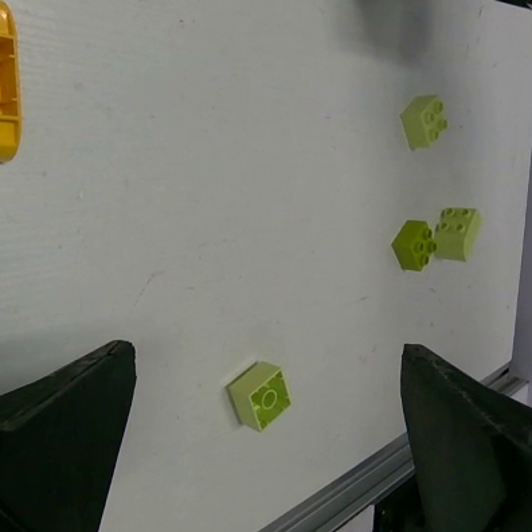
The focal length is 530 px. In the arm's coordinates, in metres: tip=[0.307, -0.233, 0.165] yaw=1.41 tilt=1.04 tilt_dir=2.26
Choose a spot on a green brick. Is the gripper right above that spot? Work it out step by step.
Green brick: pixel (259, 391)
Going straight down, the gripper lands at: (38, 293)
Error right in the image ≈ 0.127 m
Error up in the image ≈ -0.079 m
Image right, in the arm's axes = (cos(yaw), sin(yaw)) = (cos(1.41), sin(1.41)) = (0.160, 0.987)
Image up, in the arm's axes = (-sin(yaw), cos(yaw)) = (-0.987, 0.160)
Move = error right × image right + error up × image up = 0.127 × (0.160, 0.987) + (-0.079) × (-0.987, 0.160) = (0.098, 0.113) m
Goal = tip + move = (0.307, -0.233) + (0.098, 0.113) = (0.405, -0.120) m
Length of the move = √(0.098² + 0.113²) = 0.150 m
Lined up (within 0.02 m)? 0.150 ≥ 0.02, so no
